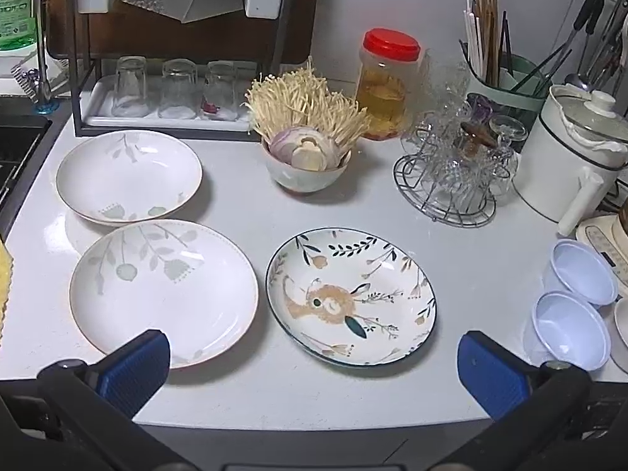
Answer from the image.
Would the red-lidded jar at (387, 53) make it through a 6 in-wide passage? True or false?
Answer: True.
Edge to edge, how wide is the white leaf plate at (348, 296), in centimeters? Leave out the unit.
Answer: 18.2
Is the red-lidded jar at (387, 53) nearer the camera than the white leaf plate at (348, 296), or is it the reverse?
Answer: white leaf plate
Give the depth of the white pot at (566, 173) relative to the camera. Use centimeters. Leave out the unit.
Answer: 66.0
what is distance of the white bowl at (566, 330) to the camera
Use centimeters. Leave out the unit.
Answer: 53.7
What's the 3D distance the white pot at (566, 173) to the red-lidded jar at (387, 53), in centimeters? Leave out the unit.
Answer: 33.6
